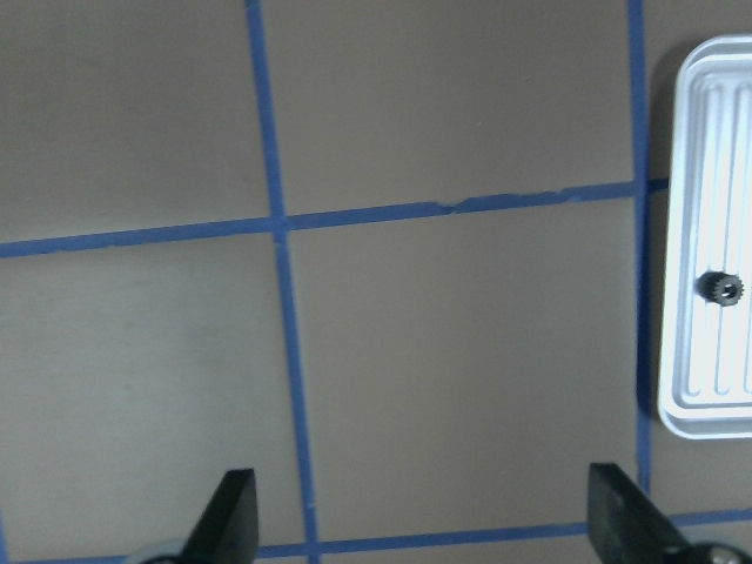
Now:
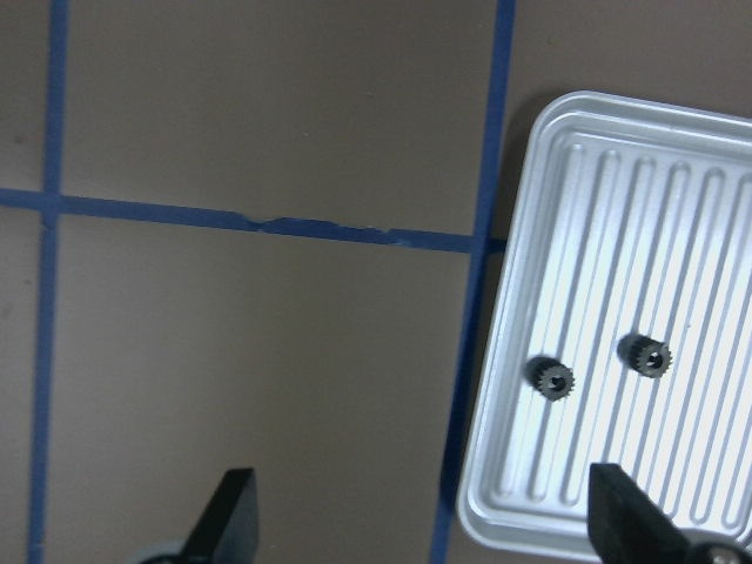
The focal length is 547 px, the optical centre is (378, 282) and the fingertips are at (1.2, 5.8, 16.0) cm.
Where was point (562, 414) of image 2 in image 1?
[736, 316]
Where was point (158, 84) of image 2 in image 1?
[349, 105]
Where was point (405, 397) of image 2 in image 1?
[597, 330]
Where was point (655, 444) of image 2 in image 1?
out of view
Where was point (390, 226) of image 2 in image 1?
[562, 186]
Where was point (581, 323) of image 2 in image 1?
[740, 235]
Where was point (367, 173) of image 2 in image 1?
[535, 145]
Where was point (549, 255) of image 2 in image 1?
[702, 184]
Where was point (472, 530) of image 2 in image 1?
[675, 428]
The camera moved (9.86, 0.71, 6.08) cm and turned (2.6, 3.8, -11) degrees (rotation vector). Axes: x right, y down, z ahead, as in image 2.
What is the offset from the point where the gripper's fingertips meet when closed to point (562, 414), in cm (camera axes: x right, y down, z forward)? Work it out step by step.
In image 1: (736, 316)
Lens distortion: small
Corrected for the turn = (736, 316) rotated by (-2.6, -3.8, 11) degrees = (674, 401)
Parallax in x = 674 - 562 = 112 px
Pixels from centre = 674 - 378 = 296 px
Depth = (focal length * move right - pixels from centre * move ahead) / parallax = (547 * 9.86 - 296 * 6.08) / 112 = (5393.42 - 1799.68) / 112 = 3593.74 / 112 = 32.1 cm
Right of the camera = (x - centre x) * depth / focal length = (562 - 378) * 32.1 / 547 = 10.8 cm
Down from the camera = (y - centre y) * depth / focal length = (414 - 282) * 32.1 / 547 = 7.7 cm
From the fingertips = (right, down, depth) - fingertips = (10.8, 7.7, 32.1) - (1.2, 5.8, 16.0) = (9.6, 1.9, 16.1) cm
Would closing now pinch that exact spot? no
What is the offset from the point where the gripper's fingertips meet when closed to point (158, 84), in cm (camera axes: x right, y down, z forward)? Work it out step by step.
In image 1: (349, 105)
Lens distortion: small
Corrected for the turn = (349, 105) rotated by (-2.6, -3.8, 11) degrees = (345, 126)
Parallax in x = 345 - 158 = 187 px
Pixels from centre = 345 - 378 = -33 px
Depth = (focal length * move right - pixels from centre * move ahead) / parallax = (547 * 9.86 - (-33) * 6.08) / 187 = (5393.42 - (-200.64)) / 187 = 5594.06 / 187 = 29.9 cm
Right of the camera = (x - centre x) * depth / focal length = (158 - 378) * 29.9 / 547 = -12.0 cm
Down from the camera = (y - centre y) * depth / focal length = (84 - 282) * 29.9 / 547 = -10.8 cm
From the fingertips = (right, down, depth) - fingertips = (-12.0, -10.8, 29.9) - (1.2, 5.8, 16.0) = (-13.2, -16.6, 13.9) cm
Would closing now pinch that exact spot? no
